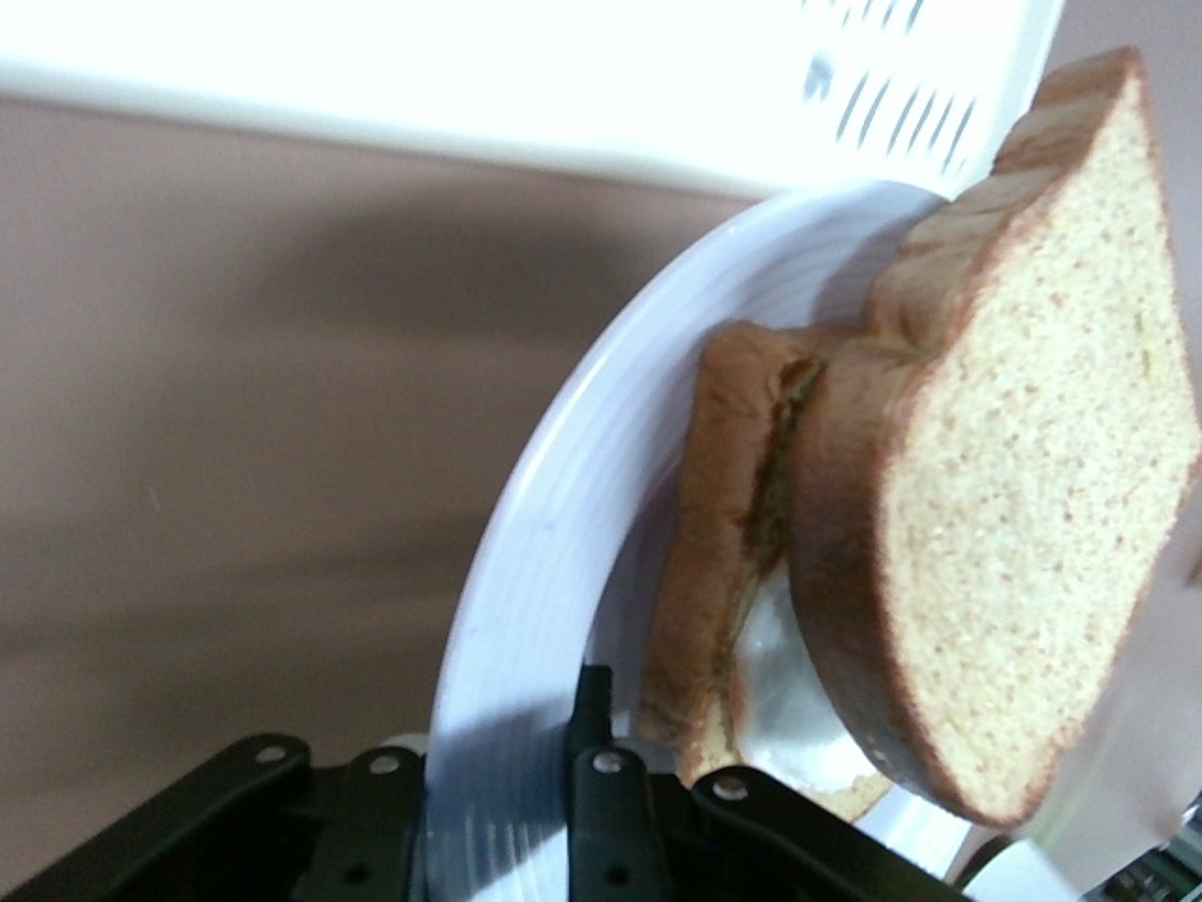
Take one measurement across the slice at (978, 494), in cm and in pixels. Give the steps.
True size ≈ 13.8 cm
Edge pixels: (864, 745), (1149, 121)
Size in pixels = √((1149 − 864)² + (745 − 121)²) = 686 px
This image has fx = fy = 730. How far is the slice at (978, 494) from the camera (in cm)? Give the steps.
Depth = focal length × true size / size in pixels = 730 × 13.8 / 686 = 14.7 cm
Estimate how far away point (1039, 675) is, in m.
0.17
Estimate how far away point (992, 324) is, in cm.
12.9
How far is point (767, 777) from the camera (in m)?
0.11
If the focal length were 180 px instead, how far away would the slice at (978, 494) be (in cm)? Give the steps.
Depth = focal length × true size / size in pixels = 180 × 13.8 / 686 = 3.6 cm
